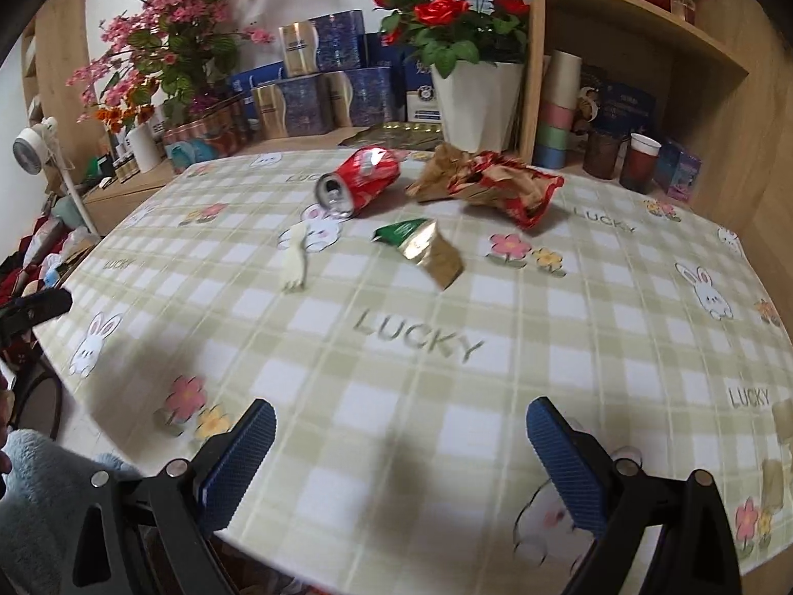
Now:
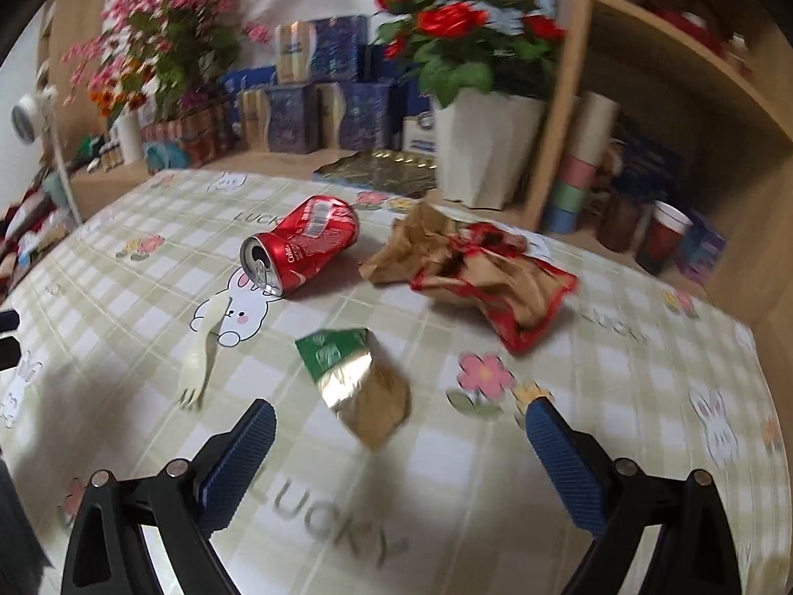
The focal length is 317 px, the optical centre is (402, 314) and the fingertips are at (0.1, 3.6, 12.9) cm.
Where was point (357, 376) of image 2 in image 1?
[428, 235]
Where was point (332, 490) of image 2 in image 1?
[421, 316]
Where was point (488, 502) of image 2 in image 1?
[532, 314]
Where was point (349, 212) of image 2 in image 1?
[391, 155]
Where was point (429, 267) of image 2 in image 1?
[458, 179]
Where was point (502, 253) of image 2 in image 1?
[507, 165]
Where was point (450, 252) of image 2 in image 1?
[470, 171]
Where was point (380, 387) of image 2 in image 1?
[442, 249]
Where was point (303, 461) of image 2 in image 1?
[396, 302]
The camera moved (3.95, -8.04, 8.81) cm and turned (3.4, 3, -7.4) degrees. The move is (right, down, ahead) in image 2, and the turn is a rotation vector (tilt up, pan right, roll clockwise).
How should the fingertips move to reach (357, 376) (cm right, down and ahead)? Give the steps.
Same point in image 1: (428, 235)
Lens distortion: small
Without the rotation = (428, 235) rotated by (-3.4, -3, 7.4) degrees = (420, 258)
Disparity in y = 258 - 376 = -118 px
Pixels from centre = 258 - 314 = -56 px
Depth = (focal length * move down - pixels from centre * move ahead) / disparity = (317 * (-8.04) - (-56) * 8.81) / (-118) = (-2548.68 - (-493.36)) / (-118) = -2055.32 / (-118) = 17.4 cm
Right of the camera = (x - centre x) * depth / focal length = (357 - 402) * 17.4 / 317 = -2.5 cm
Down from the camera = (y - centre y) * depth / focal length = (376 - 314) * 17.4 / 317 = 3.4 cm
Offset = (right, down, depth) - fingertips = (-2.5, 3.4, 17.4) - (0.1, 3.6, 12.9) = (-2.6, -0.2, 4.5) cm
If I closed now, would that point be between the fingertips? no
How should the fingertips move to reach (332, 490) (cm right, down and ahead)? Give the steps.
Same point in image 1: (421, 316)
Lens distortion: too large to triangulate
Estimated depth ≈ 15.2 cm
Right of the camera ≈ -3.9 cm
Down from the camera ≈ 9.7 cm
Offset = (right, down, depth) - fingertips = (-3.9, 9.7, 15.2) - (0.1, 3.6, 12.9) = (-4.0, 6.1, 2.3) cm
If I closed now, would that point be between the fingertips? no
